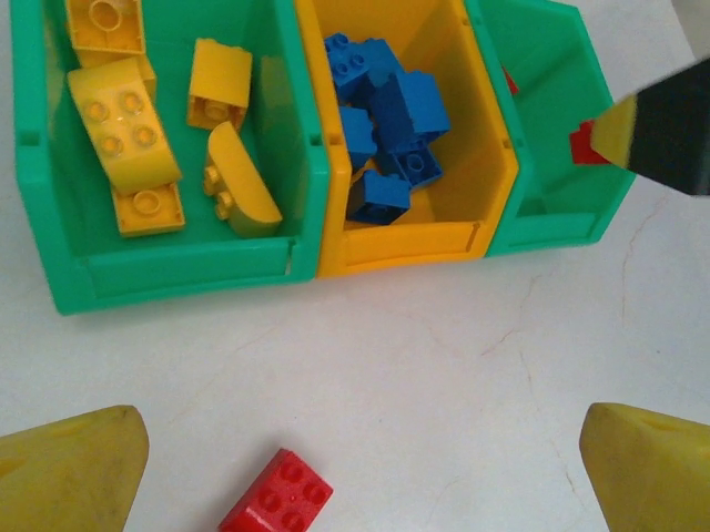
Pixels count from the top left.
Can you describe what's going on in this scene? Toy building bricks appear to be sorted by colour into a row of green and orange plastic bins on a pale, marked surface. One bin holds yellow pieces, another blue and another red, while a red brick lies out on the surface. Yellow-tipped parts, probably the gripper's, poke in from the edges.
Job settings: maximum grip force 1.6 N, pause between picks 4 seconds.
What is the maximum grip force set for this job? The maximum grip force is set to 1.6 N.
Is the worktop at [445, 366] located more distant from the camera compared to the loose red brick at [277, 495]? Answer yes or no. Yes.
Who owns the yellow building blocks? Can't tell from the photo.
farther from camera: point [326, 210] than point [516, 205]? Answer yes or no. No.
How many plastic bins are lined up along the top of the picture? There are three bins.
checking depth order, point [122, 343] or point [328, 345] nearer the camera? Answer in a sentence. The nearer to the camera, of point [122, 343] and point [328, 345], is point [122, 343].
